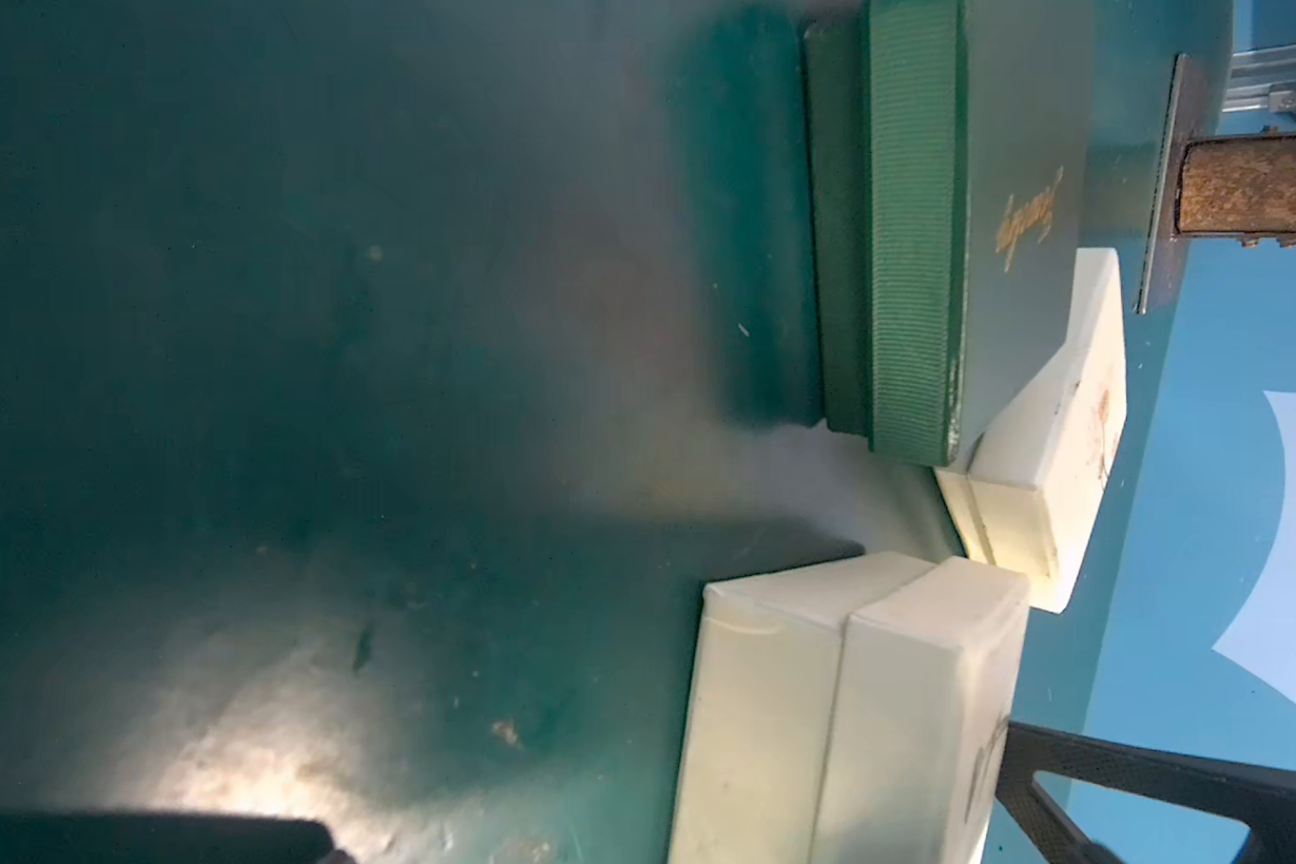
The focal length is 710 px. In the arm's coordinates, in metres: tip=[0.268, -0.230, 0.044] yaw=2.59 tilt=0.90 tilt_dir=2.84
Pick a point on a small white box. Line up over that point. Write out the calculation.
Small white box: at (1026, 495)
Where the gripper would land: (546, 735)
Offset right in the image ≈ 0.145 m
Offset up in the image ≈ 0.006 m
Image right, in the arm's axes = (cos(yaw), sin(yaw)) = (cos(2.59), sin(2.59)) = (-0.852, 0.524)
Image up, in the arm's axes = (-sin(yaw), cos(yaw)) = (-0.524, -0.852)
Move = offset right × image right + offset up × image up = 0.145 × (-0.852, 0.524) + 0.006 × (-0.524, -0.852) = (-0.127, 0.071) m
New position = tip + move = (0.268, -0.230) + (-0.127, 0.071) = (0.141, -0.159) m
Length of the move = √((-0.127)² + 0.071²) = 0.145 m
Lined up before moving (within 0.02 m)? 0.145 ≥ 0.02, so no
